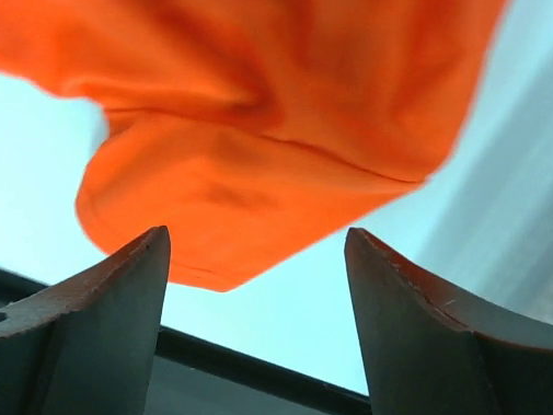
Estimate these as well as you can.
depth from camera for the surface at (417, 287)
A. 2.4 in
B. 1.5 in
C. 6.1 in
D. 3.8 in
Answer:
D
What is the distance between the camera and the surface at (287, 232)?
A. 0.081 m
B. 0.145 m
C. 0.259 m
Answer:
C
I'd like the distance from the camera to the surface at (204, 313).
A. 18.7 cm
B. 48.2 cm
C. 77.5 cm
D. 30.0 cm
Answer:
D
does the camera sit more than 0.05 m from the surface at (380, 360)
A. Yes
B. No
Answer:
A
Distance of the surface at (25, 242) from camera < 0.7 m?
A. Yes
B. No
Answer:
A
